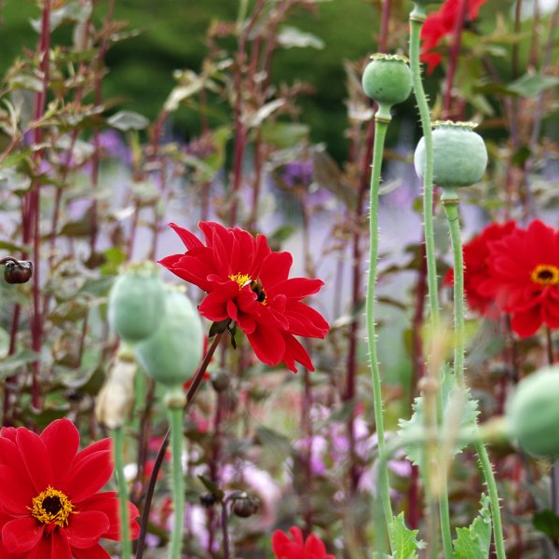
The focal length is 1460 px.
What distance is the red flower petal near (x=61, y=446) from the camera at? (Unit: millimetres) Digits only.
826
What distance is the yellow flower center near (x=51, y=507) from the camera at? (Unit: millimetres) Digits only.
816
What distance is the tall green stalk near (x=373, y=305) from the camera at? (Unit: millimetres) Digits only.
747
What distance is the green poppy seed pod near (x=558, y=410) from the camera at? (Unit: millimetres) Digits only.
523
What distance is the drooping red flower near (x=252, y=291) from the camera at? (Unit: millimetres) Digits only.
845
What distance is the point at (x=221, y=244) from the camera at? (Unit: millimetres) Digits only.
816
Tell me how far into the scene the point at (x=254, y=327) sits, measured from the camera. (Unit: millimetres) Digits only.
805
